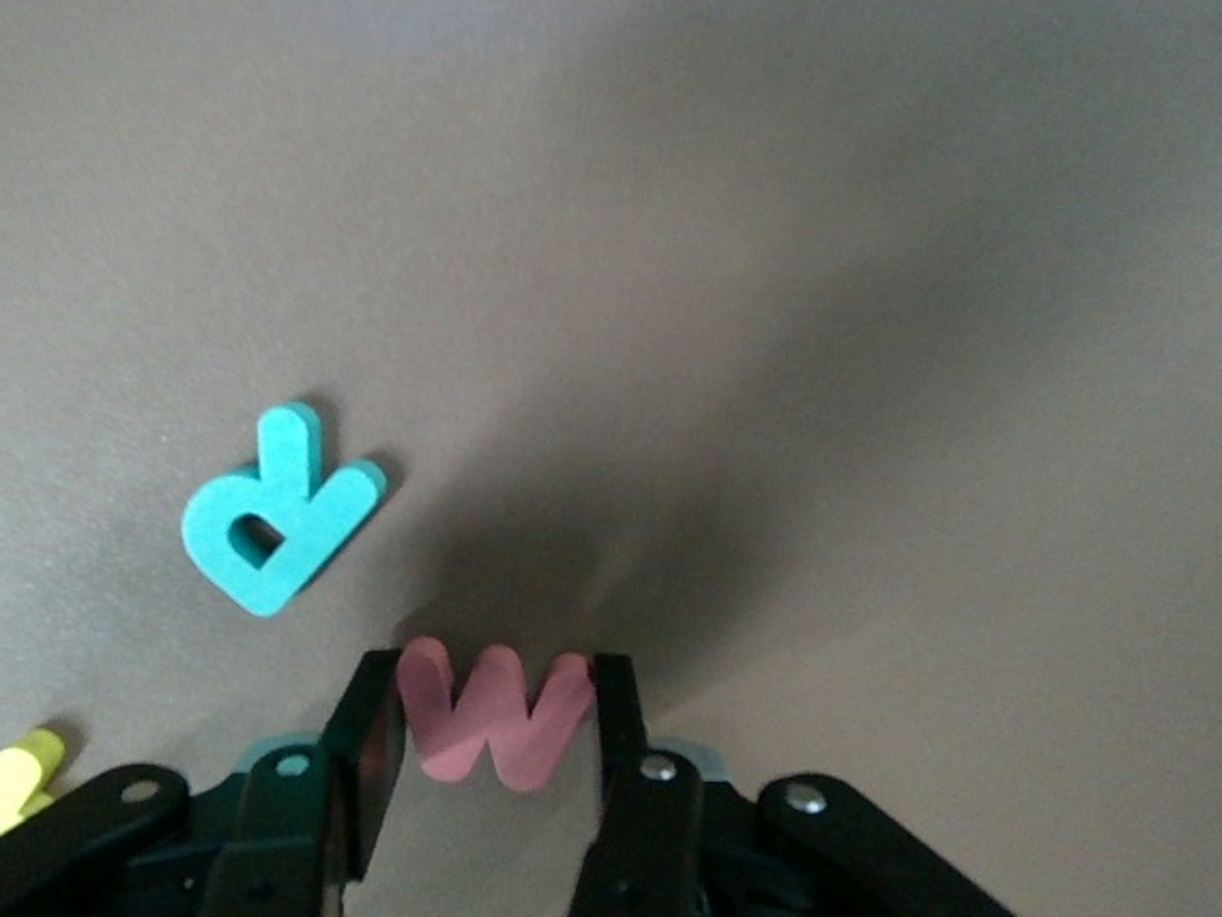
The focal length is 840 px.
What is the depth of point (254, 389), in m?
0.153
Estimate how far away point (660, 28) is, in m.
0.148
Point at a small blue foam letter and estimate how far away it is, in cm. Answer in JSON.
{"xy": [280, 492], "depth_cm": 14.8}
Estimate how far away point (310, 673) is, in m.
0.160
